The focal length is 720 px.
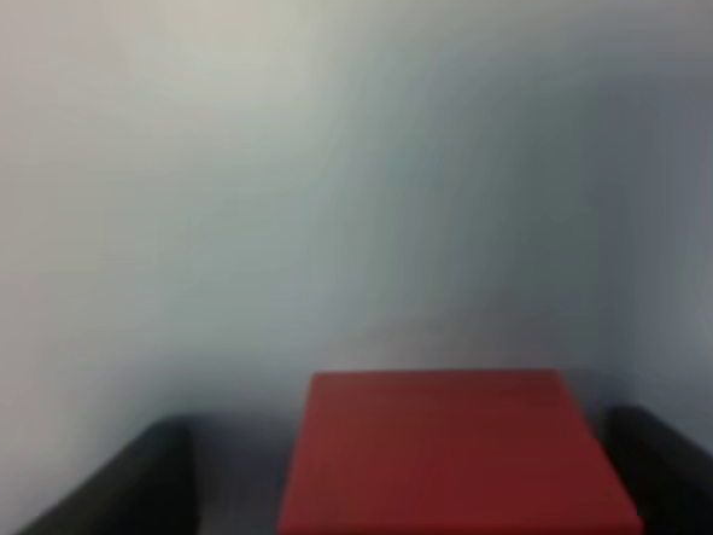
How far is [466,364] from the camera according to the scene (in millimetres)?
116

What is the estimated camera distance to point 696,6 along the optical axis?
0.102 metres

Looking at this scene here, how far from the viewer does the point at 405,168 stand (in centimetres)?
10.6

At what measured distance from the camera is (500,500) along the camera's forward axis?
0.088 metres

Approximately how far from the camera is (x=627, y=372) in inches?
4.57

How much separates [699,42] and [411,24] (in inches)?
1.61

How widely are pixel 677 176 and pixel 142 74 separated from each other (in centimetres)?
7.9

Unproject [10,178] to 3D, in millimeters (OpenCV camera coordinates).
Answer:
(-49, -13, 105)

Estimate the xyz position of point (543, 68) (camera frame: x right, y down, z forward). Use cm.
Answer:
(2.6, -2.8, 10.3)

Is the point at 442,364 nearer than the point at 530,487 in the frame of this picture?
No

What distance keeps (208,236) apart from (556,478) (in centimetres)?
5.9

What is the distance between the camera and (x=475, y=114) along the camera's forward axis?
0.343ft

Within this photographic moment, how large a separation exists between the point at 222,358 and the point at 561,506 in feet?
0.177

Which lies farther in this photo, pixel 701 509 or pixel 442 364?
pixel 442 364

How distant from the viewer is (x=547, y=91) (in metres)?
0.104

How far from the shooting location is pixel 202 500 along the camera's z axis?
0.395 feet

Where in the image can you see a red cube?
(457, 459)
